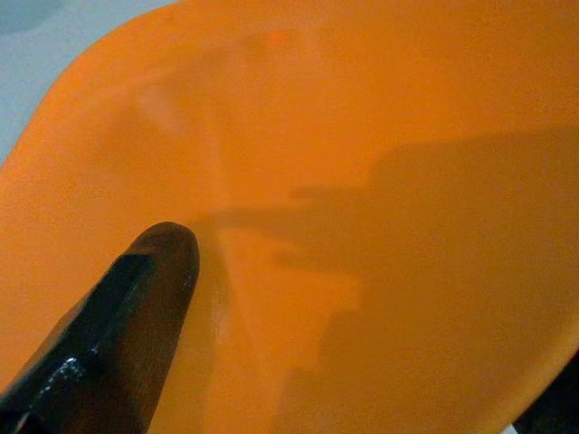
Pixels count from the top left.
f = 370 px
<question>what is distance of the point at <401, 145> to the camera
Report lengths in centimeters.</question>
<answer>10.2 cm.</answer>
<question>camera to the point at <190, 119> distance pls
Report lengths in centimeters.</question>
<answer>13.4 cm.</answer>
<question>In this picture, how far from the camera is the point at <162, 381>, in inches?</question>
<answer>2.9 in.</answer>
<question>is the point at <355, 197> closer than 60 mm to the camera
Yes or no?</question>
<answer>No.</answer>
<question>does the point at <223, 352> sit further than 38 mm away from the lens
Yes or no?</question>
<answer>Yes.</answer>
